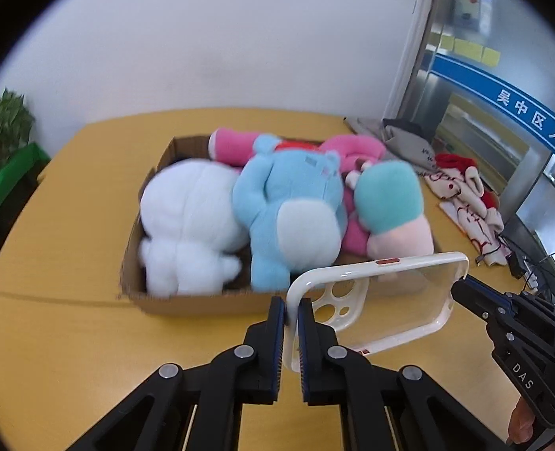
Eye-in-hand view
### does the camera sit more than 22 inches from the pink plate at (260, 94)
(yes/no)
Pink plate not found.

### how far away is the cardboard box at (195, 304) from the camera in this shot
9.7 inches.

